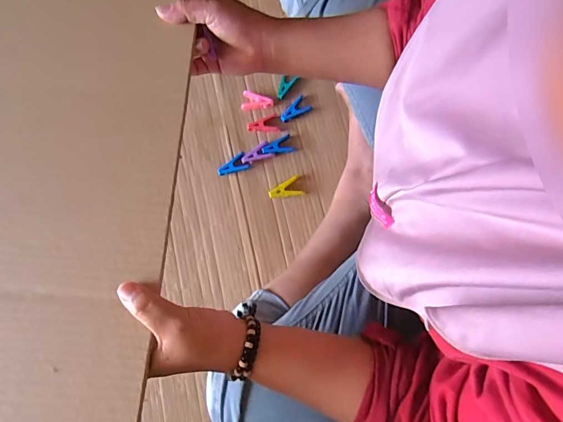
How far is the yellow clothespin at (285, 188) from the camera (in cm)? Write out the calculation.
Edges: (270, 198), (302, 190)
Physical span ≈ 5.4 cm
Span in the image = √((302 − 270)² + (198 − 190)²) = 33 px
Focal length ≈ 390 px
Distance from the camera = focal length × physical span / span in the image = 390 × 5.4 / 33 = 63.8 cm
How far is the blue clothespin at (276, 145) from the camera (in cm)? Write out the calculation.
Edges: (261, 150), (290, 137)
Physical span ≈ 5.4 cm
Span in the image = √((290 − 261)² + (150 − 137)²) = 32 px
Distance from the camera = focal length × physical span / span in the image = 390 × 5.4 / 32 = 65.8 cm
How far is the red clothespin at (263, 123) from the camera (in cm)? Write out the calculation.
Edges: (247, 129), (278, 126)
Physical span ≈ 5.3 cm
Span in the image = √((278 − 247)² + (129 − 126)²) = 31 px
Distance from the camera = focal length × physical span / span in the image = 390 × 5.3 / 31 = 66.7 cm
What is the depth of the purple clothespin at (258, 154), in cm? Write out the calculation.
Edges: (241, 158), (267, 143)
Physical span ≈ 5.0 cm
Span in the image = √((267 − 241)² + (158 − 143)²) = 30 px
Distance from the camera = focal length × physical span / span in the image = 390 × 5.0 / 30 = 65.0 cm
